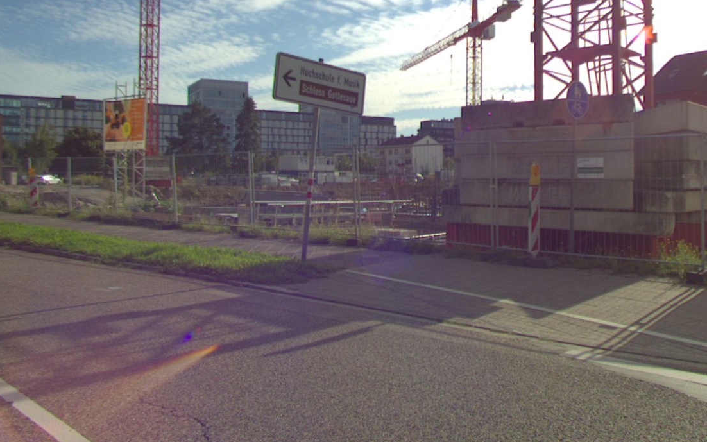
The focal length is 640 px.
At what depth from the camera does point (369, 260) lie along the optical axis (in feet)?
37.0

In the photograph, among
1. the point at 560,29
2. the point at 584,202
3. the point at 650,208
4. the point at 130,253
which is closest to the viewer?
the point at 650,208

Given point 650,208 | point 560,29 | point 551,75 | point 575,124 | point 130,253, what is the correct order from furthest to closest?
point 560,29
point 551,75
point 130,253
point 650,208
point 575,124

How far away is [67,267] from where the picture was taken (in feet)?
38.4

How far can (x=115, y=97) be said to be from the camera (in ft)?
85.5

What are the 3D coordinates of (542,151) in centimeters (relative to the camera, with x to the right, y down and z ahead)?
(371, -132, 1217)

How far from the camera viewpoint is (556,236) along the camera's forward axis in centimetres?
1419

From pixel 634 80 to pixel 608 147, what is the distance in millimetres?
3644

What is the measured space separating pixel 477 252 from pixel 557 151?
2514mm

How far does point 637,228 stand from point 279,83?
21.8 ft

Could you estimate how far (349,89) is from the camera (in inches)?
412

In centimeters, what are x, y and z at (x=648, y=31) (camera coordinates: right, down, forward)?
(677, -419, 1380)

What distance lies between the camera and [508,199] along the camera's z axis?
1281 centimetres

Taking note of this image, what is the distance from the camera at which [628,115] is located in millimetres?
10908

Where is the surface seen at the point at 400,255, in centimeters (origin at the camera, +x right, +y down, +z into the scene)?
(90, 60, 1207)

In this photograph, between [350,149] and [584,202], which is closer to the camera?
[584,202]

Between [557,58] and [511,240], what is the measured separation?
13.7ft

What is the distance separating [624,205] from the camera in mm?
11061

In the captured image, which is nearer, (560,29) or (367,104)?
(367,104)

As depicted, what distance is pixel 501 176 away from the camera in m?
12.9

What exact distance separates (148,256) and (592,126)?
8.35 meters

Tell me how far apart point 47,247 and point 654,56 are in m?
14.0
